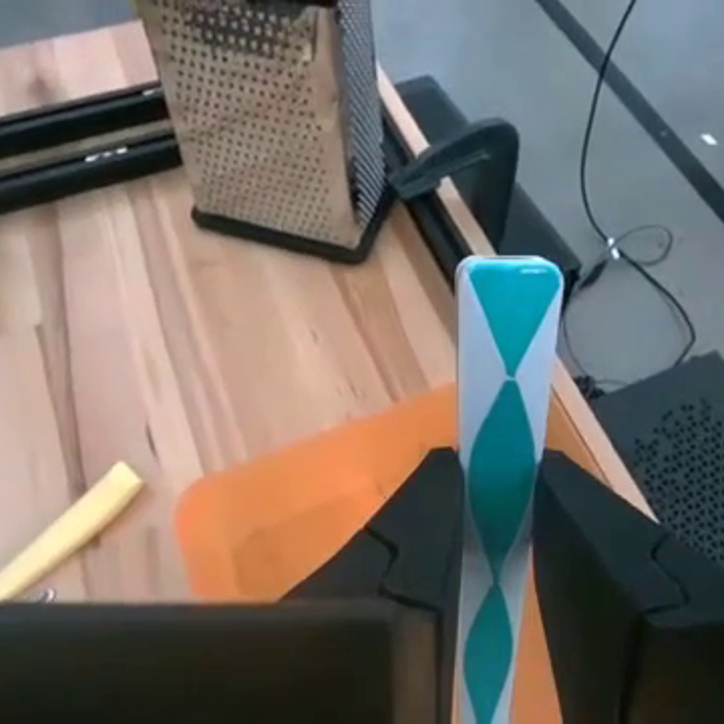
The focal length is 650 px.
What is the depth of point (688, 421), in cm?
58.4
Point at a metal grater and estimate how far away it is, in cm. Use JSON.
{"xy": [264, 63], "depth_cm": 33.5}
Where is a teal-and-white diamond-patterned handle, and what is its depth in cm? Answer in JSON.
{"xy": [505, 284], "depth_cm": 8.9}
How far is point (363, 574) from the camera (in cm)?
6.4
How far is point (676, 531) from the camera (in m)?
0.533
